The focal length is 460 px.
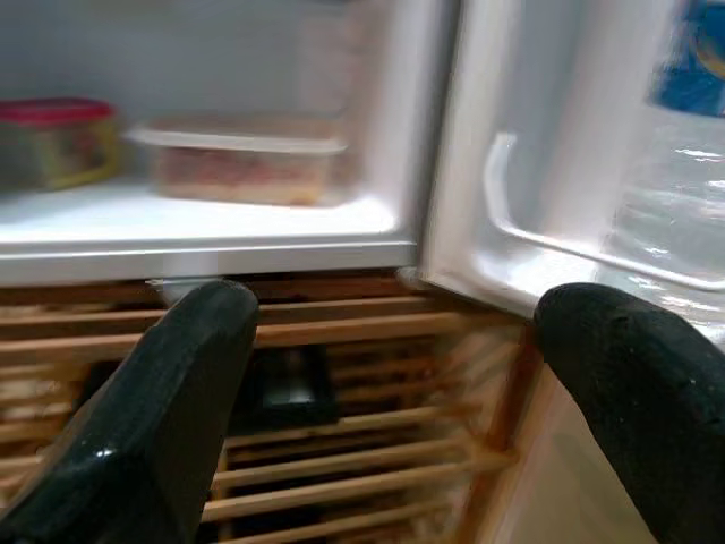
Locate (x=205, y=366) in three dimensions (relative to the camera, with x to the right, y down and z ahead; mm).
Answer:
(-24, 15, 70)

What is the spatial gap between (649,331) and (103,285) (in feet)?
1.116

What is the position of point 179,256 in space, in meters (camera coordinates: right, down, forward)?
(-0.130, -0.007, 0.324)

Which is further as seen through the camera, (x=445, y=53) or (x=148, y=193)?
(x=148, y=193)

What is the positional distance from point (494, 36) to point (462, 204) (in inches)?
3.70

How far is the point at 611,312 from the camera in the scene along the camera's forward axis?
78 millimetres

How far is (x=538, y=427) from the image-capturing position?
0.427m

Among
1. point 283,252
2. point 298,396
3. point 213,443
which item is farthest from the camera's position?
point 298,396

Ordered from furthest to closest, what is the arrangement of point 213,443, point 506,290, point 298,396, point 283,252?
point 298,396, point 283,252, point 506,290, point 213,443

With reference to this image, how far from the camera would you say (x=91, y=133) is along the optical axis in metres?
0.403

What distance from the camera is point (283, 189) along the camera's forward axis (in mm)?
392

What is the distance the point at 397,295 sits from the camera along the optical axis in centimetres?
36.5

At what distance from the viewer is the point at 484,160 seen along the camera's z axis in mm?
258

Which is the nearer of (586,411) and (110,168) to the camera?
(586,411)

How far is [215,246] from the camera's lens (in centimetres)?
33.1

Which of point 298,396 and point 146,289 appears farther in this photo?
point 298,396

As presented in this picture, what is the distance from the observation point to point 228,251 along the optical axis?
0.330 meters

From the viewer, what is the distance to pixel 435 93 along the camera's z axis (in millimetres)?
312

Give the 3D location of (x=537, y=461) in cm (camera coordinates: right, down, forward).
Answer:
(16.8, 18.8, 44.2)

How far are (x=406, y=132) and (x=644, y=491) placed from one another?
1.056 feet

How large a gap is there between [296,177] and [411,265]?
0.409 ft

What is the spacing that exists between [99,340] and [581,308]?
0.918ft
